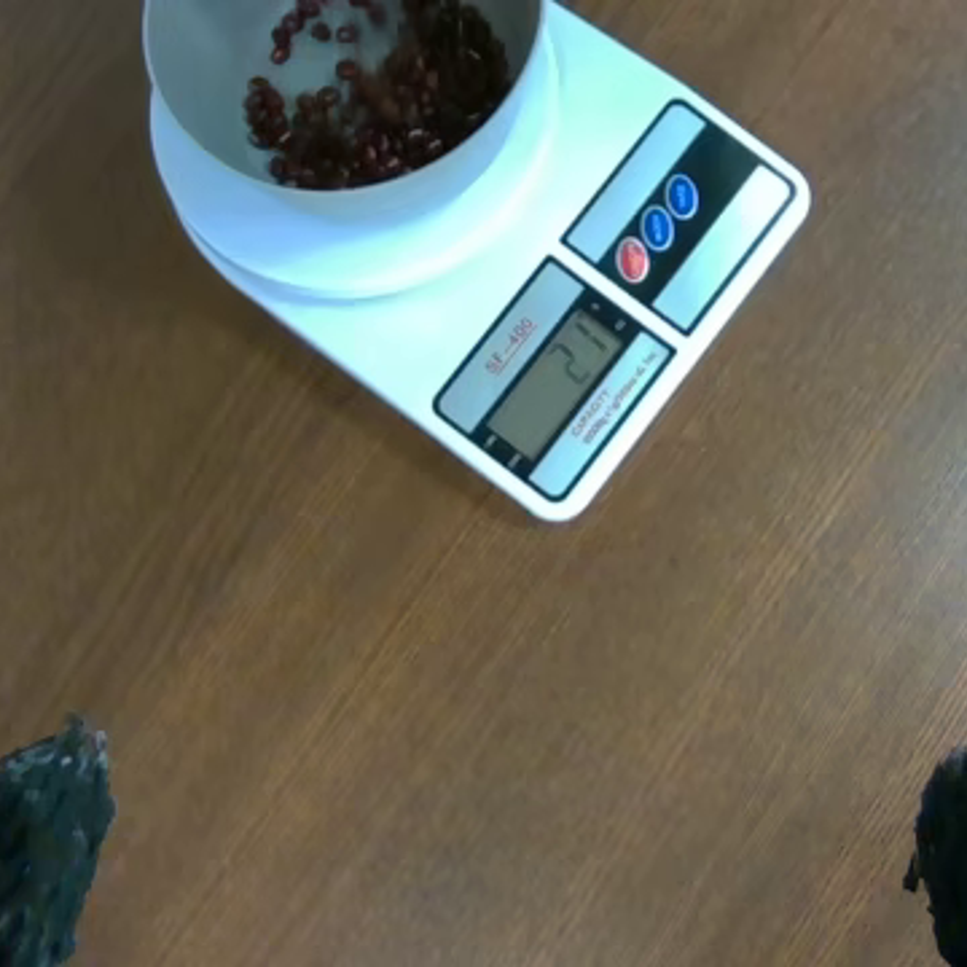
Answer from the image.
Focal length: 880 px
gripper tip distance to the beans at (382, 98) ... 0.253 m
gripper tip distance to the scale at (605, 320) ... 0.227 m
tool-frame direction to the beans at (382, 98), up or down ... up
